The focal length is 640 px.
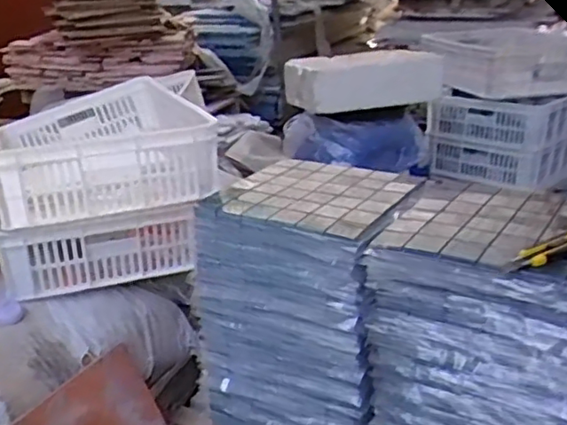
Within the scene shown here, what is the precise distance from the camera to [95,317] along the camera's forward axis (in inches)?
49.08

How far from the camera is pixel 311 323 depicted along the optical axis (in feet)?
3.61

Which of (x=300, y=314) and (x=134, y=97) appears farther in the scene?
(x=134, y=97)

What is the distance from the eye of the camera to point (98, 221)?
3.983 feet

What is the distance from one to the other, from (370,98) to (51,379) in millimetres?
1456

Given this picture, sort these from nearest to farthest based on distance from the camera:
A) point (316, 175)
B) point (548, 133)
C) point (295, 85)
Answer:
1. point (316, 175)
2. point (548, 133)
3. point (295, 85)

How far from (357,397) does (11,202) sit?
703 millimetres

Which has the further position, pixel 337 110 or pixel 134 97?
pixel 337 110

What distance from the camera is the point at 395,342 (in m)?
0.99

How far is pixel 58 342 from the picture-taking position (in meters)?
1.16

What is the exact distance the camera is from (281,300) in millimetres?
1132

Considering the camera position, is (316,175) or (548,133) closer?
(316,175)

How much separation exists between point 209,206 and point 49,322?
0.37 meters

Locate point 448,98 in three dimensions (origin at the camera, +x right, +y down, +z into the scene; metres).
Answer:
(0.545, -0.377, 2.190)

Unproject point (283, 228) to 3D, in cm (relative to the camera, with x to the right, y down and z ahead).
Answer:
(-0.1, 2.7, 110.4)

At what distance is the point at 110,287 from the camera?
1304 millimetres

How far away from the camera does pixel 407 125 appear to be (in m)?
2.17

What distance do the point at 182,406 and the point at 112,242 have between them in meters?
0.43

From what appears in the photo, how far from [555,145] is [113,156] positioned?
4.386 ft

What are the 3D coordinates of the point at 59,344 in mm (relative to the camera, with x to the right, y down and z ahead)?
(-411, 243, 1158)

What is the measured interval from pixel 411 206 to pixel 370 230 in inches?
4.54

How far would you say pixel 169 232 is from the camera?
4.367ft

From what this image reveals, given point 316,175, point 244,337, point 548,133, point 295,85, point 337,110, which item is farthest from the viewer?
point 295,85
